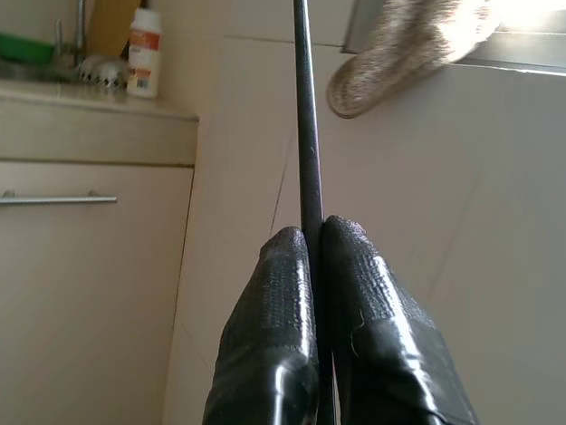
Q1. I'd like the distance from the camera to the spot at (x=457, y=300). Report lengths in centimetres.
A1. The camera is 23.6 cm from the spot at (x=457, y=300).

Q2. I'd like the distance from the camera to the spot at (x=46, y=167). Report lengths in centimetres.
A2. The camera is 47.6 cm from the spot at (x=46, y=167).

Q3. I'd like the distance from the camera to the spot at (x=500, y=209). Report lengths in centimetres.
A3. The camera is 21.5 cm from the spot at (x=500, y=209).

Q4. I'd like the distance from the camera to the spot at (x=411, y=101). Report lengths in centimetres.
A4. The camera is 25.6 cm from the spot at (x=411, y=101).

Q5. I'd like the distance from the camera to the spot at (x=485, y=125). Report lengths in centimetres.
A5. The camera is 22.0 cm from the spot at (x=485, y=125).

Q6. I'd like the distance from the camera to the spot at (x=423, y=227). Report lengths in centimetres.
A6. The camera is 25.4 cm from the spot at (x=423, y=227).

